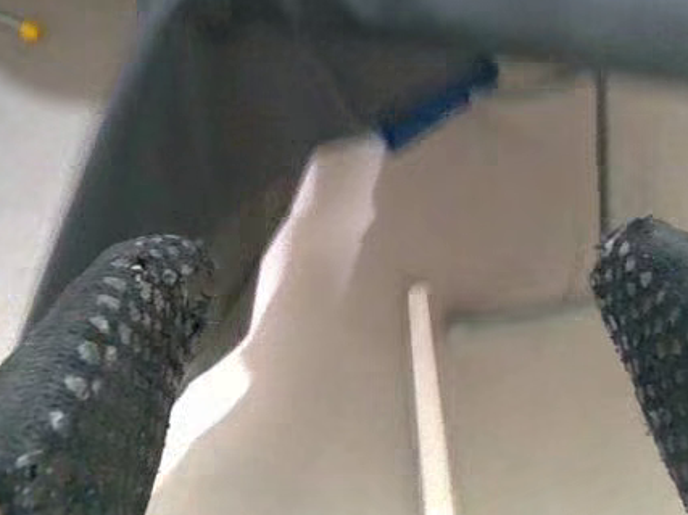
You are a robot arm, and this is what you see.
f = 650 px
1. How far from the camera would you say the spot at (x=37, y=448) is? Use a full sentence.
The range from the camera to the spot at (x=37, y=448) is 6 cm.
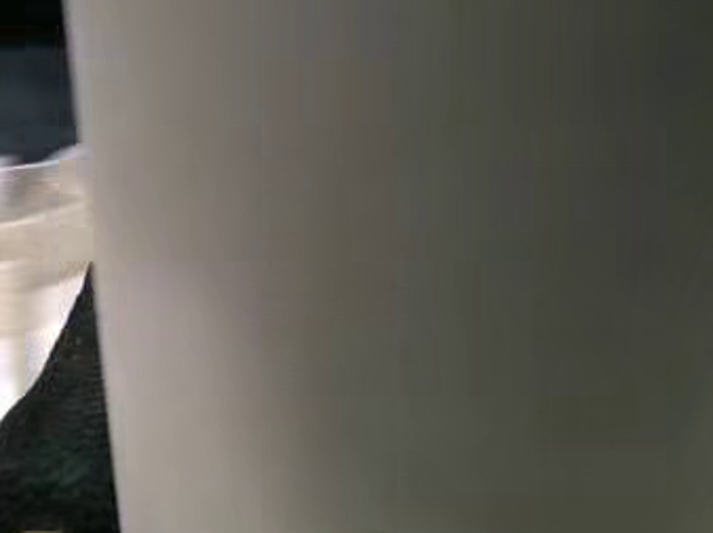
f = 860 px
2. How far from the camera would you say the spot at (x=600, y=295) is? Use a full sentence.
The range from the camera to the spot at (x=600, y=295) is 5 cm.
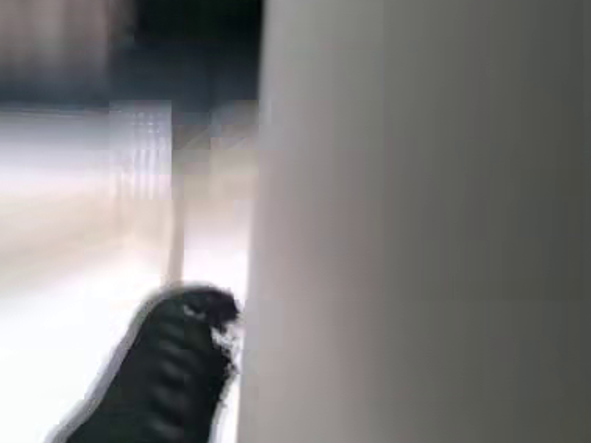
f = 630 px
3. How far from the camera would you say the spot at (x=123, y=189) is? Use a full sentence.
The range from the camera to the spot at (x=123, y=189) is 35 cm.
